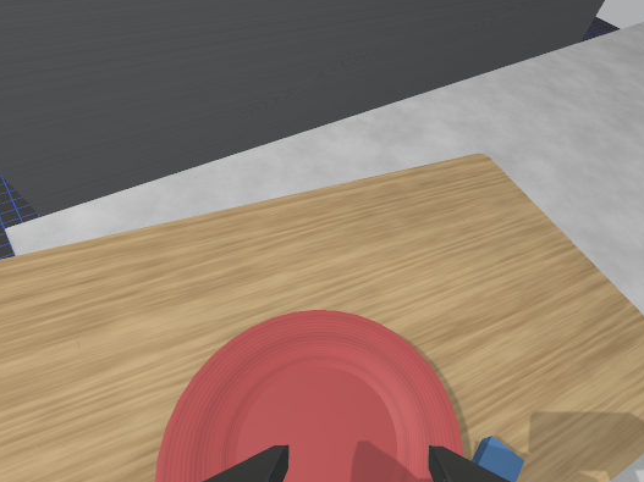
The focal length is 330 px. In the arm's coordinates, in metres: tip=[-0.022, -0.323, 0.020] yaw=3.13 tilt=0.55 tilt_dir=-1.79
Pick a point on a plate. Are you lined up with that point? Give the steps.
Plate: pixel (334, 432)
Going straight down, the gripper lands at: (345, 467)
Error right in the picture ≈ -0.007 m
Error up in the picture ≈ 0.019 m
Picture right, in the arm's axes = (cos(yaw), sin(yaw)) = (cos(3.13), sin(3.13)) = (-1.000, 0.012)
Picture up, in the arm's axes = (-sin(yaw), cos(yaw)) = (-0.012, -1.000)
Move = error right × picture right + error up × picture up = -0.007 × (-1.000, 0.012) + 0.019 × (-0.012, -1.000) = (0.007, -0.019) m
Target = tip + move = (-0.022, -0.323) + (0.007, -0.019) = (-0.015, -0.342) m
Distance to move = √(0.007² + (-0.019)²) = 0.02025 m
Lined up (within 0.02 m)? 0.02025 ≥ 0.02, so no
